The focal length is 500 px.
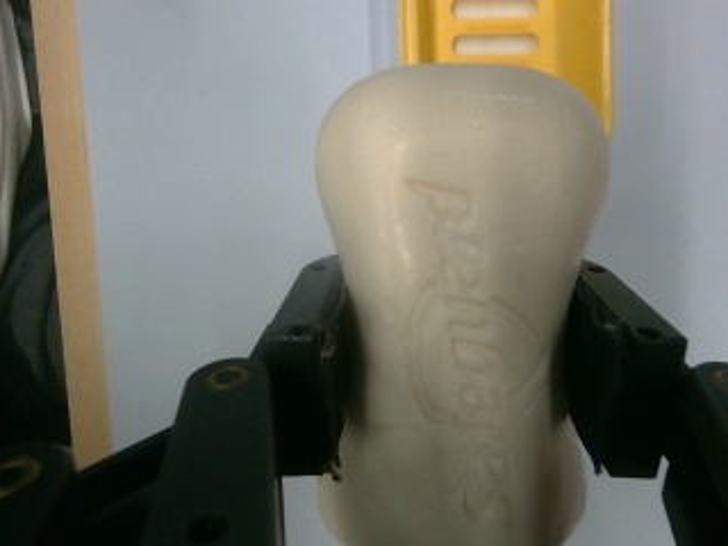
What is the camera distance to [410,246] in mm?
67

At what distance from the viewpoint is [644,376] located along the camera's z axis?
0.213ft

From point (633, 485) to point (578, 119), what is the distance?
267 millimetres

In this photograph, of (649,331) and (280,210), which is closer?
(649,331)

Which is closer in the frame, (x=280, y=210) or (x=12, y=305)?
(x=280, y=210)

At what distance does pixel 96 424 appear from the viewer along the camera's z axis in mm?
270

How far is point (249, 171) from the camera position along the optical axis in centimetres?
25.6

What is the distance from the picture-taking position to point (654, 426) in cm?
6.7

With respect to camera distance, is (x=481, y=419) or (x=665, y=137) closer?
(x=481, y=419)

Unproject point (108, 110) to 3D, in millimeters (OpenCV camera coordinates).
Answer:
(-127, -81, 256)

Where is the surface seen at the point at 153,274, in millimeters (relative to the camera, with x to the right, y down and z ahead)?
(-107, 0, 262)

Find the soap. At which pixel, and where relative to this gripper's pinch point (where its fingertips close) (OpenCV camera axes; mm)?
[462,299], offset (-4, -3, -45)

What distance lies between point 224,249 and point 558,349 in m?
0.212

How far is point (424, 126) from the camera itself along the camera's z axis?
0.066 meters

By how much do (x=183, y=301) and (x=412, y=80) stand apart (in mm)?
220

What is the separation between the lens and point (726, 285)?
0.819ft

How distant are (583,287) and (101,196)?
251 mm

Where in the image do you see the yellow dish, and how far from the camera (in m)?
(506, 35), 0.234 m

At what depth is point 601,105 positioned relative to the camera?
8.33 inches
